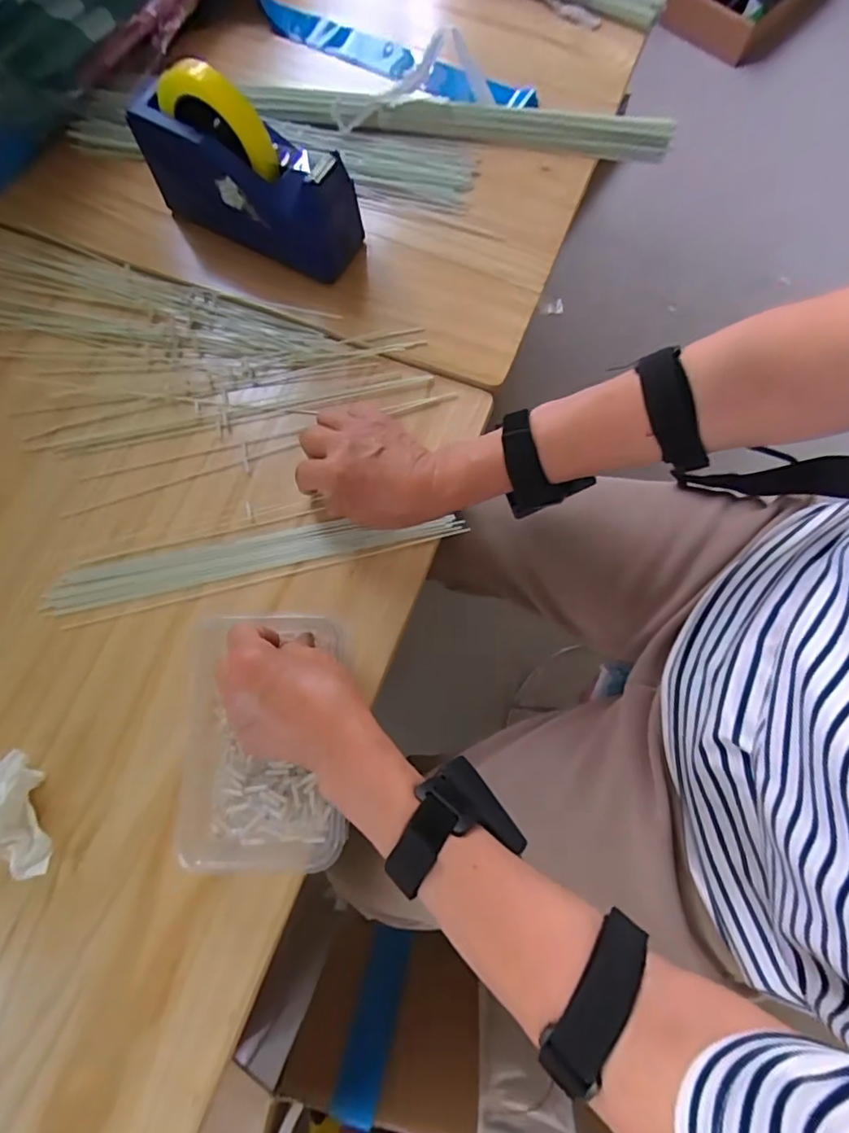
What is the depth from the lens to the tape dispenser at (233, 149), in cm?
49.1
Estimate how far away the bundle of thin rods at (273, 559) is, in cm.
47.8
